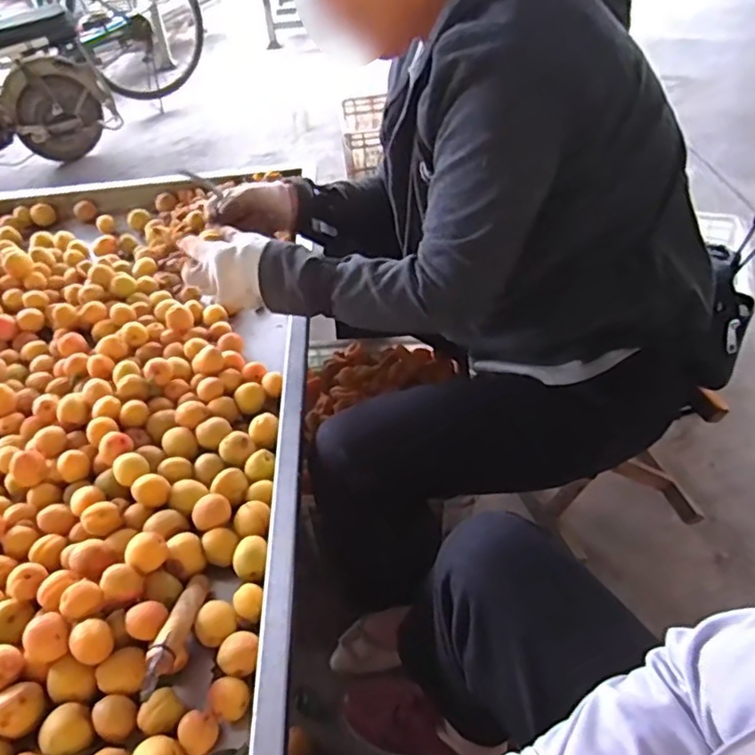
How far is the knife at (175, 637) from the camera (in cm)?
54.4
